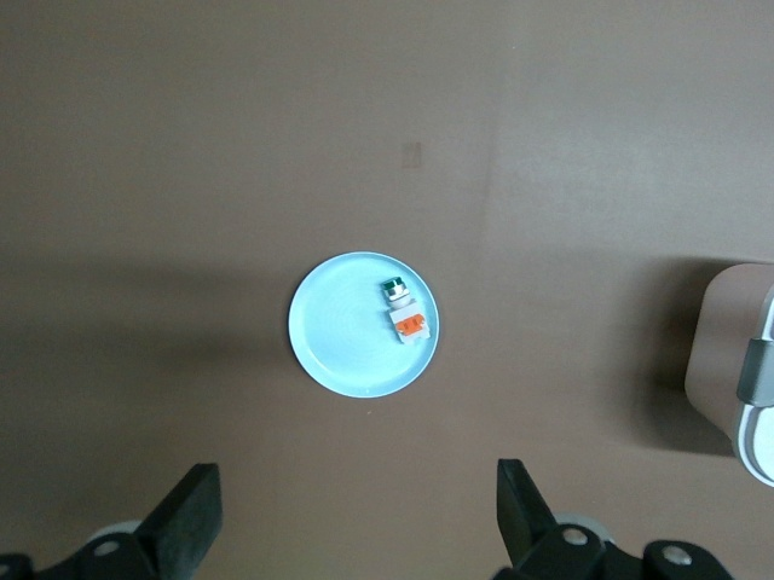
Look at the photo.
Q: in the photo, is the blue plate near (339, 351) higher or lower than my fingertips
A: higher
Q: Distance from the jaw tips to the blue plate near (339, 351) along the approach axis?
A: 42.5 centimeters
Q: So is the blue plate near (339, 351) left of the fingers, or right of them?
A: left
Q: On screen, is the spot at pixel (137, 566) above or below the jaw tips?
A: below
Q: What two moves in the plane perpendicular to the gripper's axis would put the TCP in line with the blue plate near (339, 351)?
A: 5.6 centimeters to the left, 4.6 centimeters down
